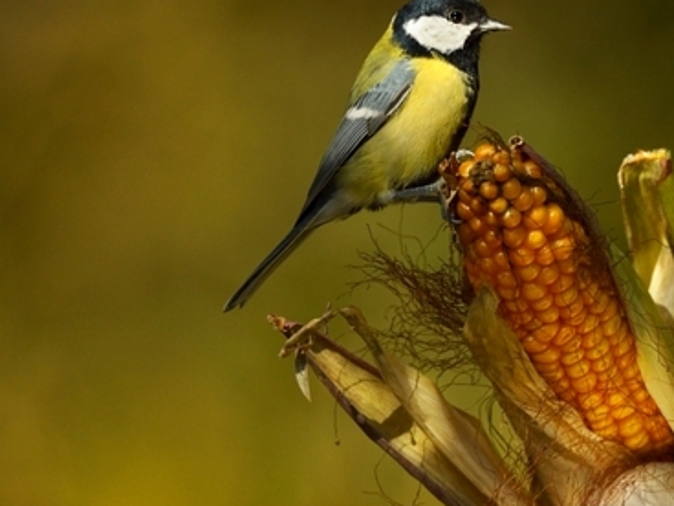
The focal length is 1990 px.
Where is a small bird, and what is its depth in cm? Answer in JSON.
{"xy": [396, 120], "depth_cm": 72.8}
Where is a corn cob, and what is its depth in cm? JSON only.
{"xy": [554, 290], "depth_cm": 57.7}
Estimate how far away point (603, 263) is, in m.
0.587
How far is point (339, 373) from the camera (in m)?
0.608
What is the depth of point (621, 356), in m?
0.597
